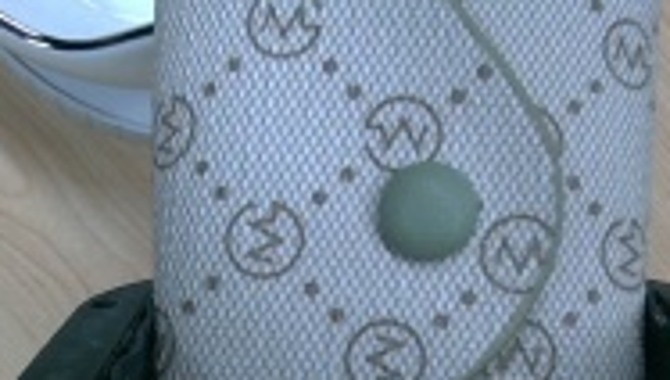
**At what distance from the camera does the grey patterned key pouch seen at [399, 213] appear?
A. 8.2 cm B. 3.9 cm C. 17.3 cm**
A

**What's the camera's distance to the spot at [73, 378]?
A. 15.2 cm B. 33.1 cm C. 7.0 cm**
C

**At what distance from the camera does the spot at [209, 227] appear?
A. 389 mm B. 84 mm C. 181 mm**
B

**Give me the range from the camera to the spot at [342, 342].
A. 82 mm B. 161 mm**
A

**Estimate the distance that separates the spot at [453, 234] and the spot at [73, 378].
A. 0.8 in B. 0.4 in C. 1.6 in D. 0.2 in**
C

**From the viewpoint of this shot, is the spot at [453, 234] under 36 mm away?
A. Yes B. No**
B

